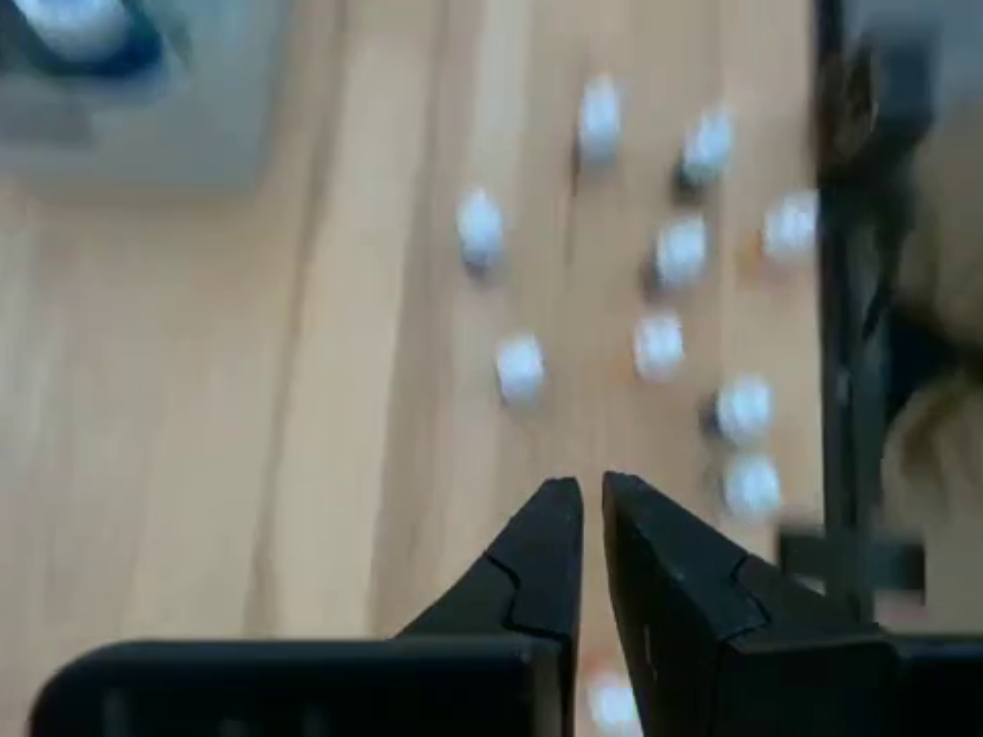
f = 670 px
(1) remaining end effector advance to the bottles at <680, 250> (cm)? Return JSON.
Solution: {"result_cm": 15.6}
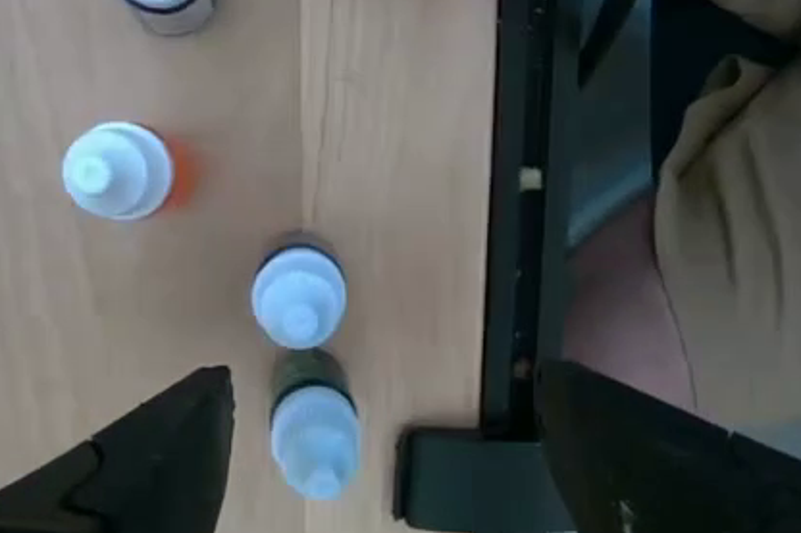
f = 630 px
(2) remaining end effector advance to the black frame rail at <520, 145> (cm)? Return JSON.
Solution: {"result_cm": 4.8}
